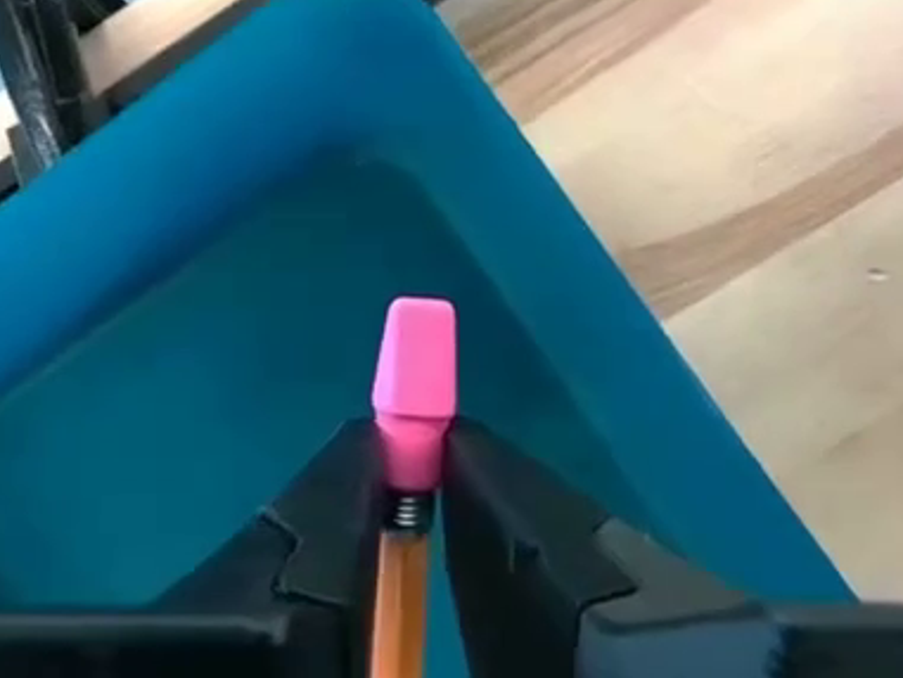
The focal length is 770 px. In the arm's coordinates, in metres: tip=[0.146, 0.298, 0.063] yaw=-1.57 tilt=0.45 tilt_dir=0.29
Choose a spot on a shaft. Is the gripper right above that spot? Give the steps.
Shaft: at (396, 598)
Going straight down, the gripper lands at: (421, 456)
Offset right in the picture ~ -0.003 m
Offset up in the picture ~ -0.018 m
Picture right, in the arm's axes = (cos(yaw), sin(yaw)) = (cos(-1.57), sin(-1.57)) = (0.001, -1.000)
Picture up, in the arm's axes = (-sin(yaw), cos(yaw)) = (1.000, 0.001)
Move = offset right * picture right + offset up * picture up = -0.003 * (0.001, -1.000) + (-0.018) * (1.000, 0.001) = (-0.018, 0.003) m
Goal = tip + move = (0.146, 0.298) + (-0.018, 0.003) = (0.128, 0.301) m
Length of the move = sqrt((-0.018)**2 + 0.003**2) = 0.018 m
Lined up (within 0.02 m)? 0.018 < 0.02, so yes
